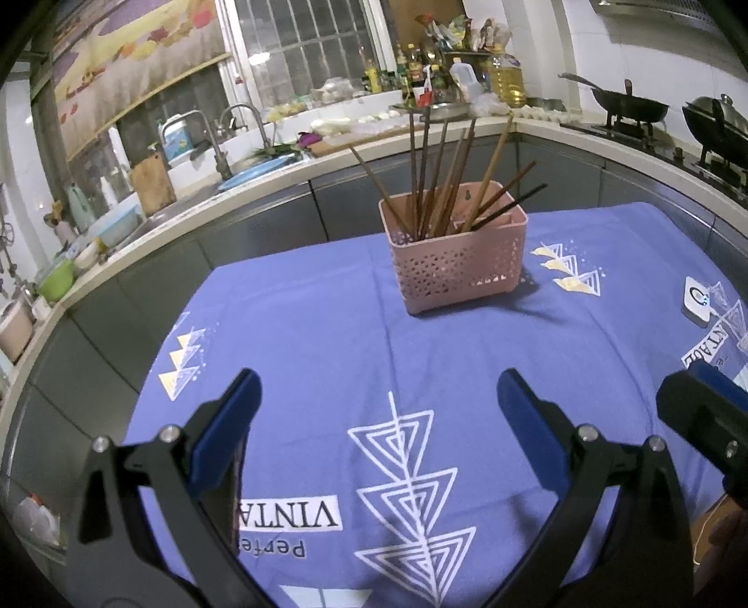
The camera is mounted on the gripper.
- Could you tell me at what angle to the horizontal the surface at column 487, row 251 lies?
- approximately 88°
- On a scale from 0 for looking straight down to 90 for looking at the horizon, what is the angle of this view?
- approximately 47°
